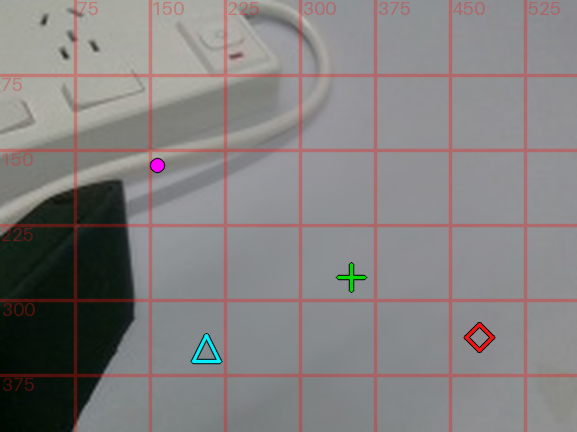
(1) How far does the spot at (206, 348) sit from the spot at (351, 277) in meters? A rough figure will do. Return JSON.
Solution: {"answer_m": 0.06}
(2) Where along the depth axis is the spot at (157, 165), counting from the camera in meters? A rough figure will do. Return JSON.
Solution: {"answer_m": 0.23}
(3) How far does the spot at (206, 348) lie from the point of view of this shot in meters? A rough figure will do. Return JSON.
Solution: {"answer_m": 0.21}
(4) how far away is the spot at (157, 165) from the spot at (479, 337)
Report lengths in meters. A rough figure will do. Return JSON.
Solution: {"answer_m": 0.14}
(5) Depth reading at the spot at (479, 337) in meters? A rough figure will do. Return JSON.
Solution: {"answer_m": 0.22}
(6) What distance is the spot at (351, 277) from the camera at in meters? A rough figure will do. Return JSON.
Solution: {"answer_m": 0.23}
